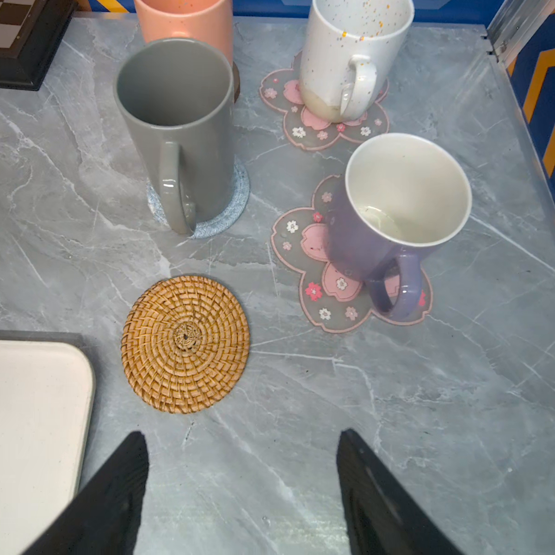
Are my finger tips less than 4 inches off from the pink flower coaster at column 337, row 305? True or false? False.
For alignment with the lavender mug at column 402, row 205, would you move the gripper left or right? Right.
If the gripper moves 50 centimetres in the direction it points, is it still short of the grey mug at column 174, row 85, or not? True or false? False.
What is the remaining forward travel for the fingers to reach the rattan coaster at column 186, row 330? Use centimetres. 15.4 centimetres.
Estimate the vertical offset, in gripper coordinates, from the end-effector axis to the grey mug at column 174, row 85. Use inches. Up 3.8 inches.
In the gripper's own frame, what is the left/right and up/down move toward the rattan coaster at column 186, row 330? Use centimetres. Left 4.5 centimetres / down 7.6 centimetres.
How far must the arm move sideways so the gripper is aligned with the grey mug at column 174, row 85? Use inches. Left 1.9 inches.
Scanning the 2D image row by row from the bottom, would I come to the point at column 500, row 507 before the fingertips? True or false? True.
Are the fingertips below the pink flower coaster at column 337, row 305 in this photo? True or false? True.
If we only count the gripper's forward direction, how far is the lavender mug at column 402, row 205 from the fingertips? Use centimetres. 21.0 centimetres.
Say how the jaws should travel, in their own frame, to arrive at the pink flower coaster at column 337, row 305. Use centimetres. Right 8.8 centimetres / down 6.5 centimetres / forward 17.1 centimetres.
